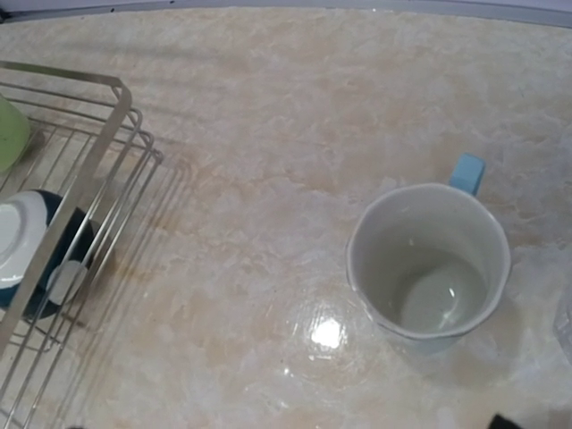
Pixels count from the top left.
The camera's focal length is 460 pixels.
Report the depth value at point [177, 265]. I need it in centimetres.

Approximately 38.6 centimetres

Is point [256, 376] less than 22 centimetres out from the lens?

No

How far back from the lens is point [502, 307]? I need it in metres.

Approximately 0.302 metres

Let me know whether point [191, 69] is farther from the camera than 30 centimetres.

Yes

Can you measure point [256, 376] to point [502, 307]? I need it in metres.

Approximately 0.187 metres

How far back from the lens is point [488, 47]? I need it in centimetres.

Approximately 39.2 centimetres

